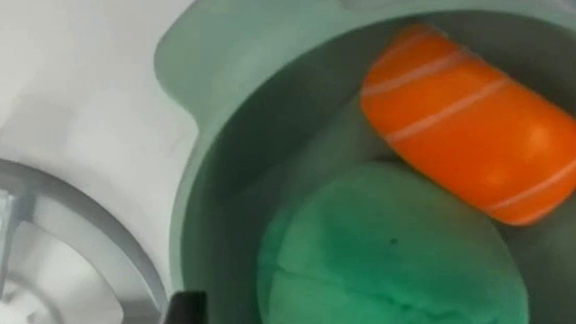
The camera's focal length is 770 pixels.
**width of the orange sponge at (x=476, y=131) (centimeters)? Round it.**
3 cm

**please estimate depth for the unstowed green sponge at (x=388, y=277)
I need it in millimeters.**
160 mm

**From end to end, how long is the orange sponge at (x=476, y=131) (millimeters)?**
53 mm

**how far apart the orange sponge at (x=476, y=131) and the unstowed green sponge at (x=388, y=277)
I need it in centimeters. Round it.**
4 cm

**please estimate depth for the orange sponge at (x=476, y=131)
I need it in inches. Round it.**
7 in

